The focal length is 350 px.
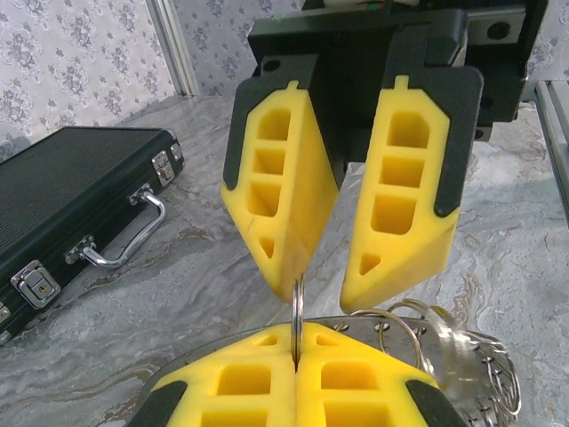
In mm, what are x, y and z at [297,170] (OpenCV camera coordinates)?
(3, -13, 105)

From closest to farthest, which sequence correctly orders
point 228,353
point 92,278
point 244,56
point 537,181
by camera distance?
1. point 228,353
2. point 92,278
3. point 537,181
4. point 244,56

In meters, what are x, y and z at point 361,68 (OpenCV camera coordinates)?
(0.025, -0.049, 0.119)

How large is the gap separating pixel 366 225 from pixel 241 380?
0.049m

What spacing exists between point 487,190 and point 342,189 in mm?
155

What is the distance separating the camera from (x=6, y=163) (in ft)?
1.446

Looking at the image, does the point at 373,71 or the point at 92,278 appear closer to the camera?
the point at 373,71

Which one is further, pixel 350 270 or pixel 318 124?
pixel 318 124

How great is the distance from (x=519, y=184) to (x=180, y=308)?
1.208 ft

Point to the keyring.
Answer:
(298, 302)

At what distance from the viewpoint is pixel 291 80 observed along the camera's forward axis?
111 millimetres

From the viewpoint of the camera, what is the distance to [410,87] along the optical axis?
9.5 centimetres

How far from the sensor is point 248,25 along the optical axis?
2.309 ft

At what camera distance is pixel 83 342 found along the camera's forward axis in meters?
0.288

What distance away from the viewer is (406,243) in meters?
0.089

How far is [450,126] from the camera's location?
9.0cm

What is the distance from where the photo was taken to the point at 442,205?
87 mm

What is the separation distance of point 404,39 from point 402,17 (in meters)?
0.011
